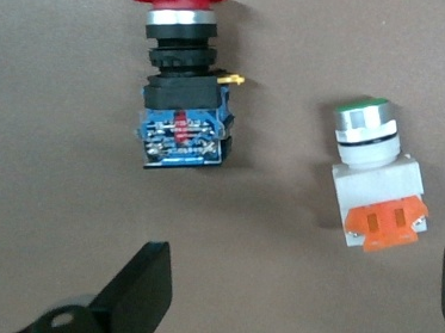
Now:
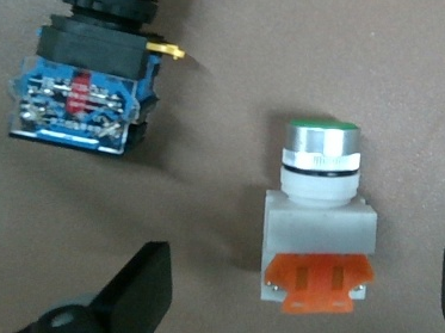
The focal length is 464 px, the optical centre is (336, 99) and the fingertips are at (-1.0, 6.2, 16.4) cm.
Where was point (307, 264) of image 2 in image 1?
[374, 212]
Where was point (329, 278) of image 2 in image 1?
[394, 219]
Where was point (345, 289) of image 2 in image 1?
[408, 224]
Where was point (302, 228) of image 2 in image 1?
[363, 186]
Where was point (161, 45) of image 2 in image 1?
[227, 78]
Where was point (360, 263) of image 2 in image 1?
[415, 202]
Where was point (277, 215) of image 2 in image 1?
[342, 181]
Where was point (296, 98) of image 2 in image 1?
[336, 89]
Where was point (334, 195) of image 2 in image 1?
[383, 156]
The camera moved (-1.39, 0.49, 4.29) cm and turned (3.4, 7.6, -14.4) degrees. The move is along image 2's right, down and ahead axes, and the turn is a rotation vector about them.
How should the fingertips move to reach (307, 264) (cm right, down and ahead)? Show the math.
Match in image 1: (374, 212)
Lens distortion: small
Corrected for the turn = (374, 212) rotated by (-3.4, -7.6, 14.4) degrees = (280, 240)
Parallax in x = 280 - 307 = -27 px
Pixels from centre = 280 - 336 = -56 px
Depth = (focal length × move right - pixels from centre × move ahead) / parallax = (464 × (-1.39) - (-56) × 4.29) / (-27) = (-644.96 - (-240.24)) / (-27) = -404.72 / (-27) = 15.0 cm
Right of the camera = (x - centre x) × depth / focal length = (307 - 336) × 15.0 / 464 = -0.9 cm
Down from the camera = (y - centre y) × depth / focal length = (264 - 99) × 15.0 / 464 = 5.3 cm
Offset = (right, down, depth) - fingertips = (-0.9, 5.3, 15.0) - (-1.0, 6.2, 16.4) = (0.1, -0.9, -1.4) cm
Is that point where the fingertips would close? yes
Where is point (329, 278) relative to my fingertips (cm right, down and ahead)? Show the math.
Match in image 1: (394, 219)
Lens distortion: small
Corrected for the turn = (394, 219) rotated by (-3.4, -7.6, 14.4) degrees = (298, 251)
Parallax in x = 298 - 329 = -31 px
Pixels from centre = 298 - 336 = -38 px
Depth = (focal length × move right - pixels from centre × move ahead) / parallax = (464 × (-1.39) - (-38) × 4.29) / (-31) = (-644.96 - (-163.02)) / (-31) = -481.94 / (-31) = 15.5 cm
Right of the camera = (x - centre x) × depth / focal length = (329 - 336) × 15.5 / 464 = -0.2 cm
Down from the camera = (y - centre y) × depth / focal length = (278 - 99) × 15.5 / 464 = 6.0 cm
Offset = (right, down, depth) - fingertips = (-0.2, 6.0, 15.5) - (-1.0, 6.2, 16.4) = (0.8, -0.2, -0.9) cm
Is that point where the fingertips would close? yes
